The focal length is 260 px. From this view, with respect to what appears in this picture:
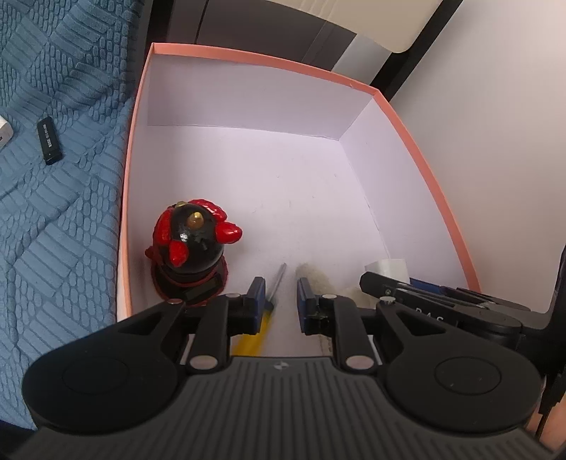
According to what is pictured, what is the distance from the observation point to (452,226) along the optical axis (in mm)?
253

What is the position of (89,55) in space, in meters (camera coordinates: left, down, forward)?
(0.234, -0.198, 0.200)

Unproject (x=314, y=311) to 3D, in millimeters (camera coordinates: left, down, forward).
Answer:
(-10, 35, 102)

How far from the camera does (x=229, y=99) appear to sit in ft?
0.956

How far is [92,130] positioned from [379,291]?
37.5cm

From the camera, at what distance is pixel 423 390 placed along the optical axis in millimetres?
47

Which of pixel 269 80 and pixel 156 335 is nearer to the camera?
pixel 156 335

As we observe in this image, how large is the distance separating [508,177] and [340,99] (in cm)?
26.9

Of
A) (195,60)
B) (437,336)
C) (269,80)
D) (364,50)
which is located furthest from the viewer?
(364,50)

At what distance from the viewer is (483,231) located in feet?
1.058

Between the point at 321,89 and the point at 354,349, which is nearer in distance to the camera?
the point at 354,349

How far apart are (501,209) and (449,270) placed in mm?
154

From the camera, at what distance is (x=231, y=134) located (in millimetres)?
325

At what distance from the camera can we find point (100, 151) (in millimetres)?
253

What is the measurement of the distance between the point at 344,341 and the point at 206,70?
0.286 meters

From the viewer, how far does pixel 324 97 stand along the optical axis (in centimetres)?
33.6

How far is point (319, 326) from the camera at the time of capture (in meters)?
0.099

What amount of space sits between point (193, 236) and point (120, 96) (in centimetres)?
25.2

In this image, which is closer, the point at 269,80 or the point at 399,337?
the point at 399,337

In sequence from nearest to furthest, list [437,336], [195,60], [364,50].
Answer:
[437,336] < [195,60] < [364,50]

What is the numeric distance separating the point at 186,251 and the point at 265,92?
0.227 m

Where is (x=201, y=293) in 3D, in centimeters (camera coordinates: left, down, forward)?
(6.7, 5.4, 19.5)

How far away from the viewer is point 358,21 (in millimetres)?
251
